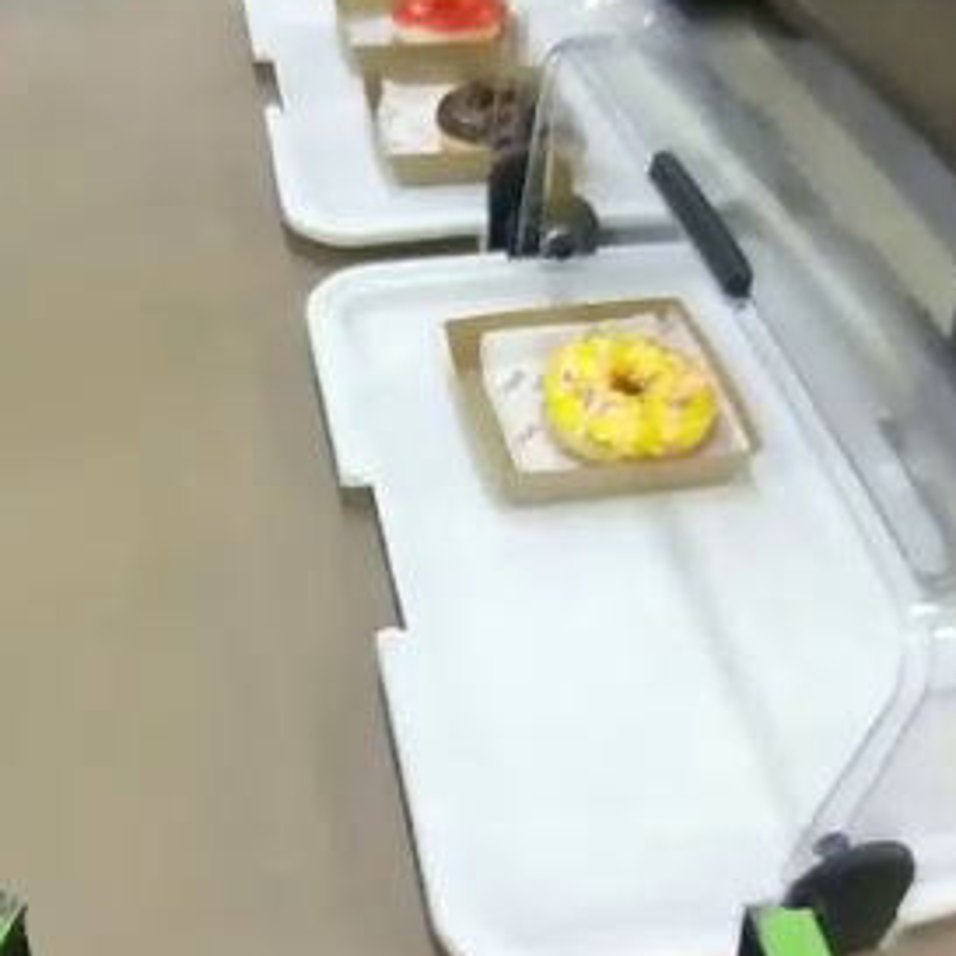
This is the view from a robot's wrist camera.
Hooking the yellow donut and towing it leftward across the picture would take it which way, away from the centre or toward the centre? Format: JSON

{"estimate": "toward the centre"}

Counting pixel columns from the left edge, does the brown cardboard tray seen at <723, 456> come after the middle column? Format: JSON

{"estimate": "yes"}

